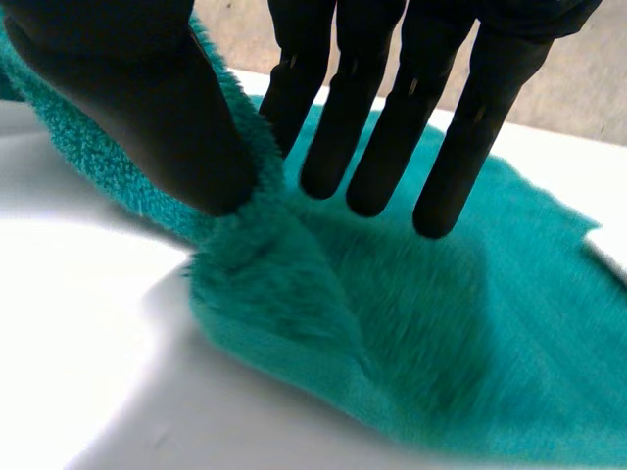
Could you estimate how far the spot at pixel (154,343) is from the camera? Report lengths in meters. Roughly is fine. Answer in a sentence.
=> In camera coordinates, the spot at pixel (154,343) has a depth of 0.10 meters.
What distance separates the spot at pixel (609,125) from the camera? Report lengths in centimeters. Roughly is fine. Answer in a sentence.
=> From where the picture was taken, the spot at pixel (609,125) is about 54 centimeters away.
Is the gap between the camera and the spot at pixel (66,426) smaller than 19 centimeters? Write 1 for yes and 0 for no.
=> 1
